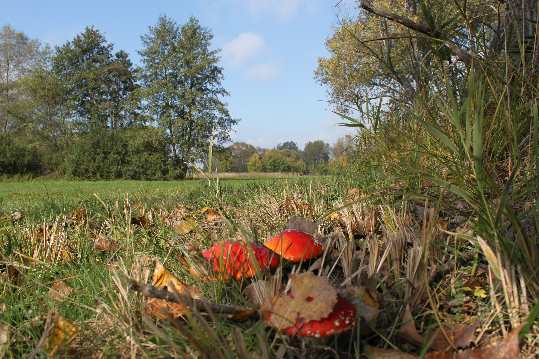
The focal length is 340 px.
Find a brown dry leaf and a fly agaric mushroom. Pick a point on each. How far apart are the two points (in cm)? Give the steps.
Brown dry leaf: at (440, 338), depth ~ 40.8 cm
Fly agaric mushroom: at (324, 324), depth ~ 37.1 cm
Difference in the image plane ~ 15.0 cm
Depth difference = 40.8 - 37.1 = 3.7 cm
Distance = sqrt(difference in the image plane**2 + depth difference**2) = sqrt(15.0**2 + 3.7**2) = 15.4 cm
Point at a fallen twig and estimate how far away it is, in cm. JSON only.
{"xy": [184, 297], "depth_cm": 43.3}
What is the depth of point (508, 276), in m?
0.422
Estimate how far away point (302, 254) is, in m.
0.566
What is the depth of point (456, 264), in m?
0.557
